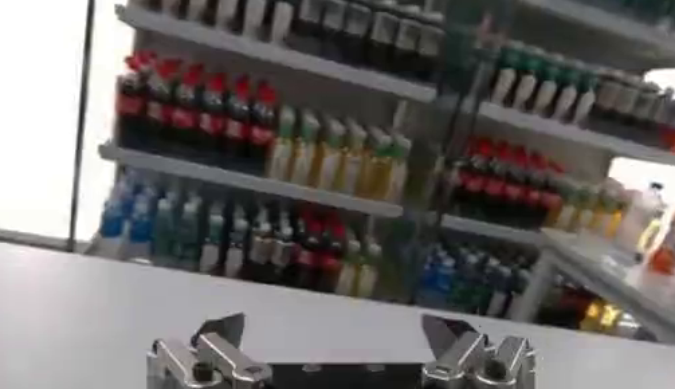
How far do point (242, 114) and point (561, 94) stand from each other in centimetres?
98.7

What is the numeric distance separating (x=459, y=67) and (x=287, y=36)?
1.553ft

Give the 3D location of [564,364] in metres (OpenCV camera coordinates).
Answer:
(0.290, 0.218, 0.575)

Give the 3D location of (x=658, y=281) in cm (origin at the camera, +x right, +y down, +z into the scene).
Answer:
(77.9, 21.3, 111.6)

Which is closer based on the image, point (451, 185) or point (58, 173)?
point (451, 185)

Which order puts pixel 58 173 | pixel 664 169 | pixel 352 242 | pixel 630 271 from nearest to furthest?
pixel 630 271 → pixel 352 242 → pixel 58 173 → pixel 664 169

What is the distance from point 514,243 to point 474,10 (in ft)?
2.942

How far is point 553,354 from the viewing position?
0.590m

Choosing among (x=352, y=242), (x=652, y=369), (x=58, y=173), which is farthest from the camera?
(x=58, y=173)

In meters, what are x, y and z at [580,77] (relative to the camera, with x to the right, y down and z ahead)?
(0.749, -0.362, 1.434)

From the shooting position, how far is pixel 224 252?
1328 millimetres

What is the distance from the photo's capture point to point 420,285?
1.484 metres

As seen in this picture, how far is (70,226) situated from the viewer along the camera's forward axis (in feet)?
3.612

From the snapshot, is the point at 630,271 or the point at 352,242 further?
the point at 352,242

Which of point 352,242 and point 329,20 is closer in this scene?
point 329,20

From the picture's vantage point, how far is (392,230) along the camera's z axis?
143.6 cm

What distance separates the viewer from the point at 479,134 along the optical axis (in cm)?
171.6

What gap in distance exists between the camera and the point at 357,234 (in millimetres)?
1511

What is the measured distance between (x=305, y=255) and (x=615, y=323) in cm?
119.5

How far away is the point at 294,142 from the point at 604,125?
102.8 centimetres

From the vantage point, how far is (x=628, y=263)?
113.1 centimetres

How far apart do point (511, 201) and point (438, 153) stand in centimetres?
38.4

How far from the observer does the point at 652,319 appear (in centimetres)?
97.9
